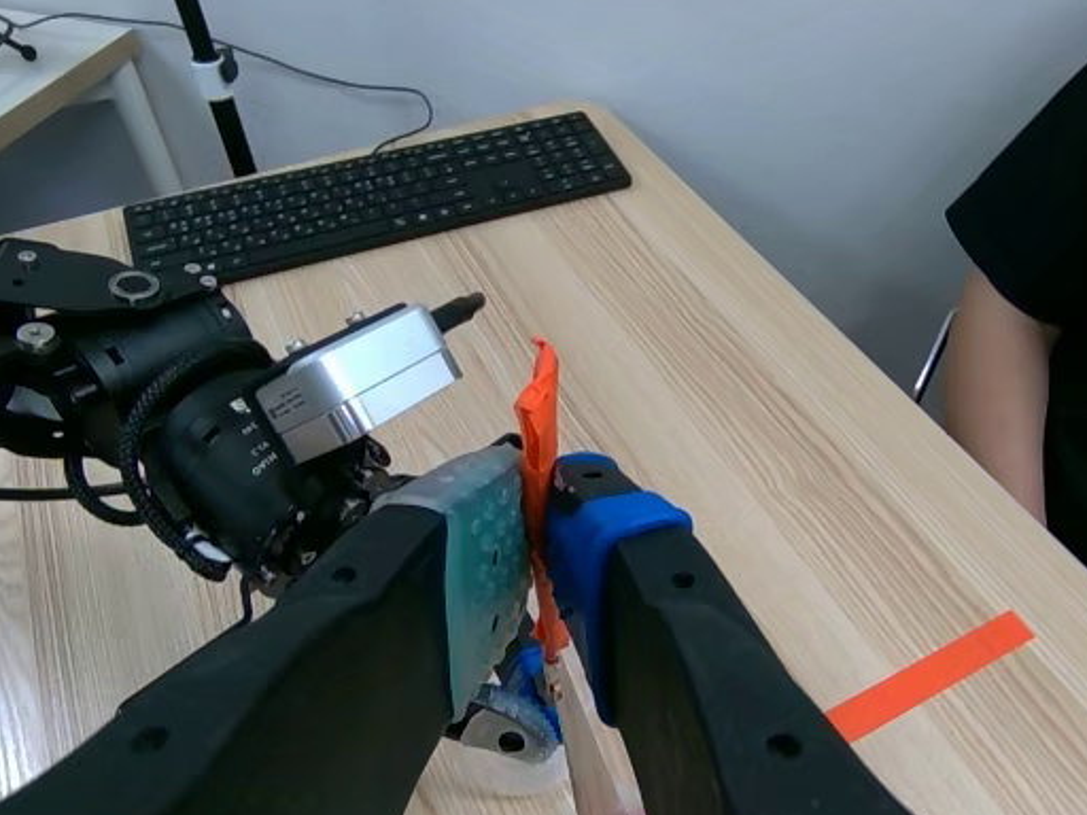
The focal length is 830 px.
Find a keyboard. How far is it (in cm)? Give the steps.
Position in the image: (387, 181)
Edges: (133, 254), (609, 148)
Size in pixels = √((609 - 133)² + (254 - 148)²) = 488 px
Real size ≈ 42.1 cm
Distance from the camera = focal length · real size / size in pixels = 830 · 42.1 / 488 = 71.6 cm
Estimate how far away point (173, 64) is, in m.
0.968
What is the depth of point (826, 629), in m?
0.482
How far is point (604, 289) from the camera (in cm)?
67.4
